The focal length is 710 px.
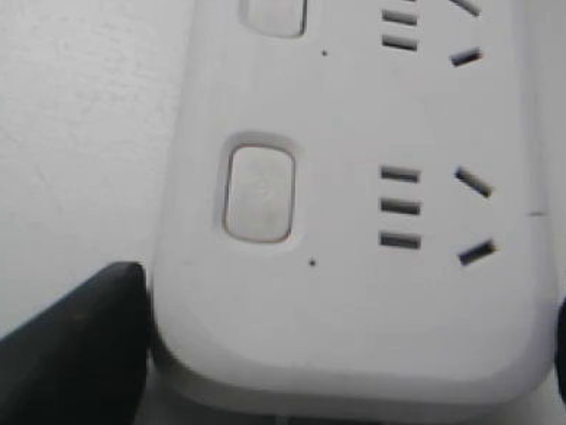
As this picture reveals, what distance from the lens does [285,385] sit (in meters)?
0.12

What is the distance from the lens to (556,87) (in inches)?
7.24

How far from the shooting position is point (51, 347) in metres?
0.10

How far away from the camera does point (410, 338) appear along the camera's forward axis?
0.385ft

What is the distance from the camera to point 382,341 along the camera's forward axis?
11.7 cm

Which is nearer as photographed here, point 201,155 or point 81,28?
point 201,155

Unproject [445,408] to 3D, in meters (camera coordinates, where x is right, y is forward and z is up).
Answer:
(0.027, 0.119, -0.032)

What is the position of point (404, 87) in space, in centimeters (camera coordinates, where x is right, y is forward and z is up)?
(2.3, 13.5, 2.4)

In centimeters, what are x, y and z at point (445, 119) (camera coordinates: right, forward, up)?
(3.1, 13.3, 1.8)

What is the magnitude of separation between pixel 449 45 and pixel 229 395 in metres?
0.08

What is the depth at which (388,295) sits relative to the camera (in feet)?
0.39

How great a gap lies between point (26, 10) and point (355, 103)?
0.08 metres

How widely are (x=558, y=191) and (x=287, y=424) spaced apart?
0.09 meters

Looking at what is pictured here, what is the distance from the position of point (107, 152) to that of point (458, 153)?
74 mm

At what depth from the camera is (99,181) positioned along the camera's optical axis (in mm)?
153

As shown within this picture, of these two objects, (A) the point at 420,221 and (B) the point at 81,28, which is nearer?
(A) the point at 420,221

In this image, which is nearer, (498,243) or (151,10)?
(498,243)

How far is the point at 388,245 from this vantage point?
0.12 meters

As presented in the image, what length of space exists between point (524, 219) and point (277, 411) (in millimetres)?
55

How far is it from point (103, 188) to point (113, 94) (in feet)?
0.07

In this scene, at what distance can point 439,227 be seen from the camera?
12.4cm
